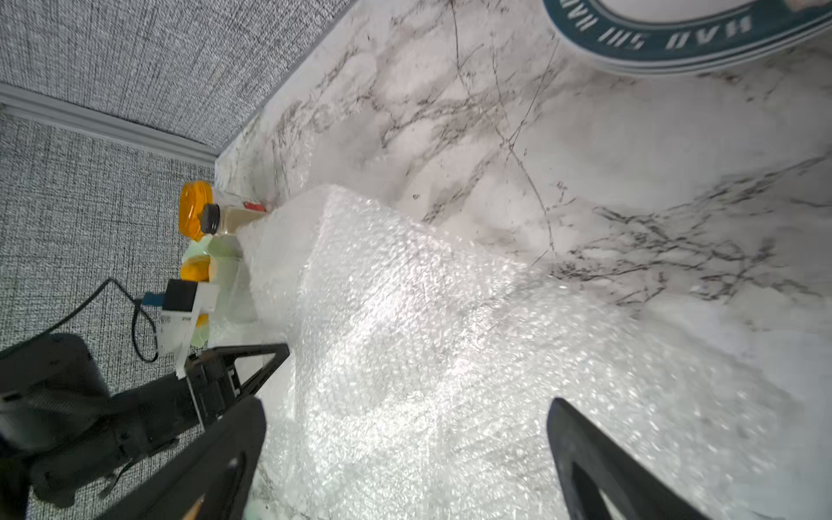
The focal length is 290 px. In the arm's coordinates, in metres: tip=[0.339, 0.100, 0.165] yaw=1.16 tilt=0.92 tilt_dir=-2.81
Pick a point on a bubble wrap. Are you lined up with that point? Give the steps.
Bubble wrap: at (440, 342)
Where the gripper would land, going straight down: (547, 358)
Gap right in the picture ≈ -0.088 m
Gap up in the picture ≈ 0.004 m
Picture right, in the arm's axes = (cos(yaw), sin(yaw)) = (cos(1.16), sin(1.16)) = (0.399, 0.917)
Picture up, in the arm's axes = (-sin(yaw), cos(yaw)) = (-0.917, 0.399)
Move = gap right · picture right + gap up · picture up = -0.088 · (0.399, 0.917) + 0.004 · (-0.917, 0.399) = (-0.039, -0.079) m
New position = tip + move = (0.339, 0.100) + (-0.039, -0.079) = (0.300, 0.021) m
Length of the move = √((-0.039)² + (-0.079)²) = 0.088 m
Lined up (within 0.02 m)? 0.088 ≥ 0.02, so no
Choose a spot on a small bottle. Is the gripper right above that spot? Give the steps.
Small bottle: at (223, 219)
Where the gripper would land, going straight down: (547, 358)
Gap right in the picture ≈ -0.419 m
Gap up in the picture ≈ 0.150 m
Picture right, in the arm's axes = (cos(yaw), sin(yaw)) = (cos(1.16), sin(1.16)) = (0.399, 0.917)
Picture up, in the arm's axes = (-sin(yaw), cos(yaw)) = (-0.917, 0.399)
Move = gap right · picture right + gap up · picture up = -0.419 · (0.399, 0.917) + 0.150 · (-0.917, 0.399) = (-0.305, -0.324) m
New position = tip + move = (0.339, 0.100) + (-0.305, -0.324) = (0.034, -0.224) m
Length of the move = √((-0.305)² + (-0.324)²) = 0.445 m
Lined up (within 0.02 m)? 0.445 ≥ 0.02, so no
